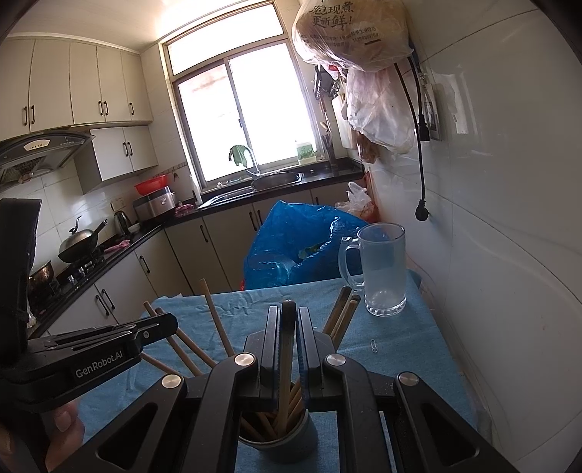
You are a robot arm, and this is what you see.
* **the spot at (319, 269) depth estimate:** 581 mm.
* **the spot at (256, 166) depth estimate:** 1869 mm.
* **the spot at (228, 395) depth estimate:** 55 mm.
